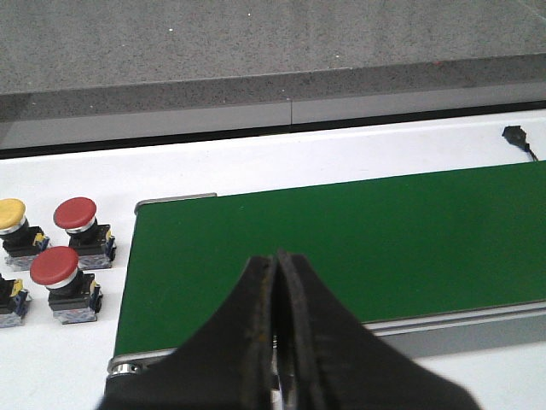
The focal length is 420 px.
<question>To centre the yellow button located at <12, 208>, which direction would be productive to pan, right or left?</question>
<answer>left</answer>
<question>Which side edge, left or right, could the yellow button located at <12, 208> reach only after the longer sideways trip?</question>
<answer>right</answer>
